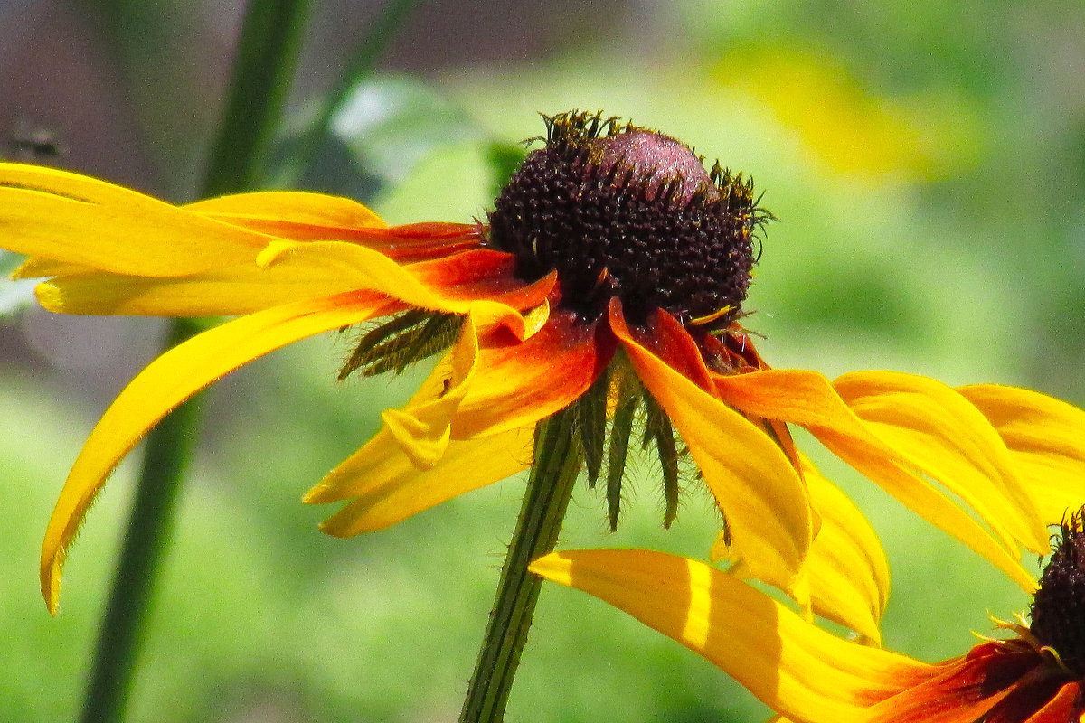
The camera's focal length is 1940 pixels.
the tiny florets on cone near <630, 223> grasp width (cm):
2.0
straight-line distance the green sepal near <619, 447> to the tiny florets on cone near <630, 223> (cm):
2.1
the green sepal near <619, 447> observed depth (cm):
13.8
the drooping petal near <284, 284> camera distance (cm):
13.6
